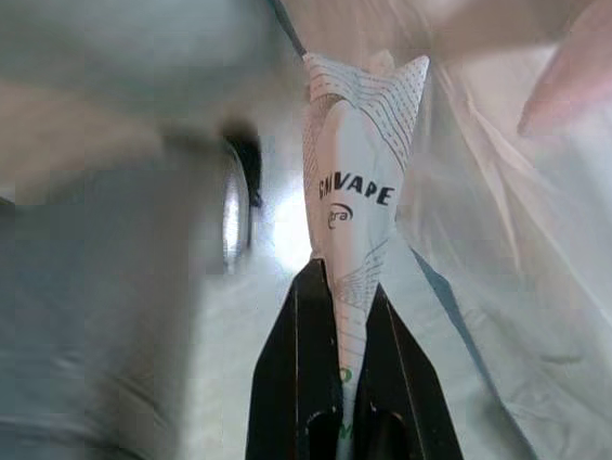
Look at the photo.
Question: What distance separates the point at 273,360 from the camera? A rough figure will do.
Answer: 7 cm

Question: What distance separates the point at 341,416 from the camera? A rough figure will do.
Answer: 7 cm

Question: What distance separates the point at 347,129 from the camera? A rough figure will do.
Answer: 9 cm

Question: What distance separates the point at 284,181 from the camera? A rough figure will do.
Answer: 62 cm

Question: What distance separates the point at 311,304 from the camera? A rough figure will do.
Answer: 8 cm

